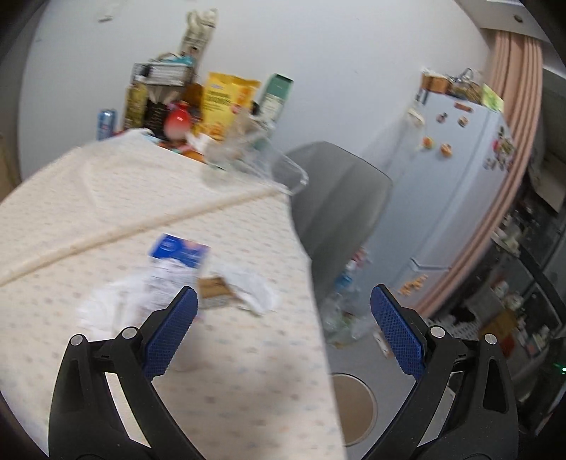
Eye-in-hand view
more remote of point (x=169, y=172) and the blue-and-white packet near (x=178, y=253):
Point (x=169, y=172).
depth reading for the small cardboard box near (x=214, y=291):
22.9 cm.
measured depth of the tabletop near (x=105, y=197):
31.3 cm.
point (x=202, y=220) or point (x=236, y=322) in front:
Point (x=236, y=322).
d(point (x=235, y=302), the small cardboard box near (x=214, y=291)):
4.5 cm.
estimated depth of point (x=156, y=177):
43.1 cm.
